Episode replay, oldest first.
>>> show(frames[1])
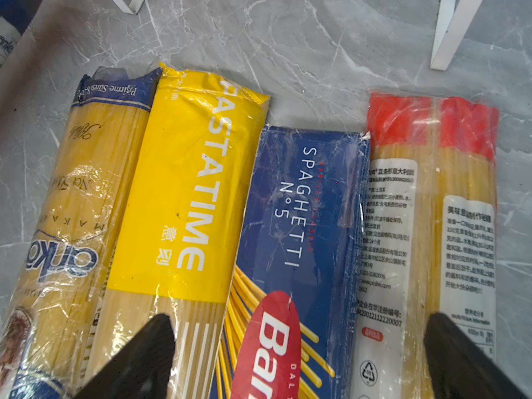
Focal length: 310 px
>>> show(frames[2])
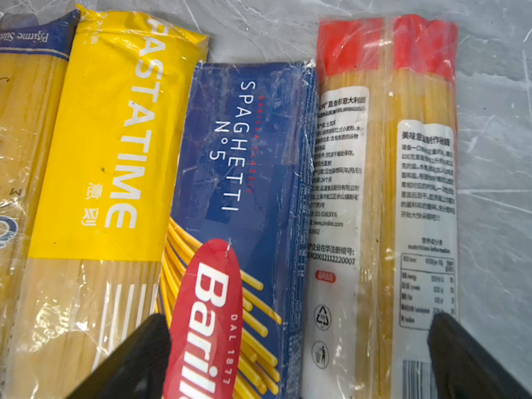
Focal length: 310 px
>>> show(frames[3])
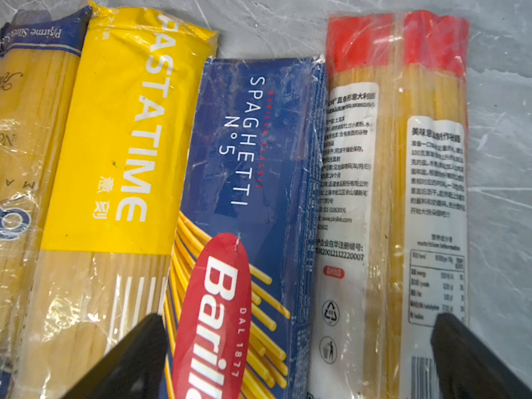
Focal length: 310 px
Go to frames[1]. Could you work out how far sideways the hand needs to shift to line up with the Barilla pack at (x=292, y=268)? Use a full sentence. The left-right offset of the Barilla pack at (x=292, y=268) with respect to the end effector is 0.4 cm to the left.
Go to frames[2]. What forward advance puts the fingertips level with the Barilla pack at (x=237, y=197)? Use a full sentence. For the fingertips to be even with the Barilla pack at (x=237, y=197), the arm must advance 6.5 cm.
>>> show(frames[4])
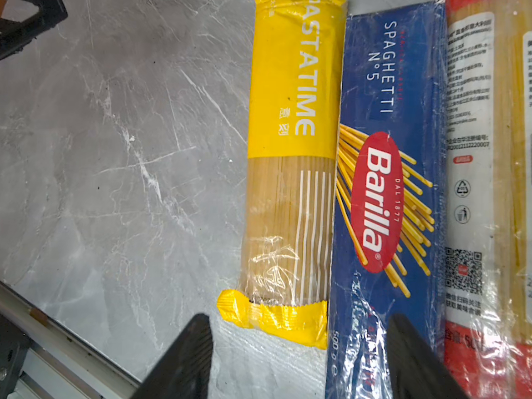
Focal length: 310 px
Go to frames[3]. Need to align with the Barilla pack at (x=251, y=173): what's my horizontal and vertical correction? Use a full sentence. The end effector points straight at the Barilla pack at (x=251, y=173) after shifting 2.5 cm to the left and 1.0 cm up.
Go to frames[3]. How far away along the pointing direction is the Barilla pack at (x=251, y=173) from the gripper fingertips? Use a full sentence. Along the tool axis, the Barilla pack at (x=251, y=173) sits beyond the tool tip by 7.3 cm.
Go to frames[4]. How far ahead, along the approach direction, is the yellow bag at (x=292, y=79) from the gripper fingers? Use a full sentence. The axial distance from the jaws to the yellow bag at (x=292, y=79) is 18.8 cm.
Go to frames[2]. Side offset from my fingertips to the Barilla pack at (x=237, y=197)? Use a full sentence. The left/right displacement of the Barilla pack at (x=237, y=197) relative to the tool tip is 3.1 cm to the left.
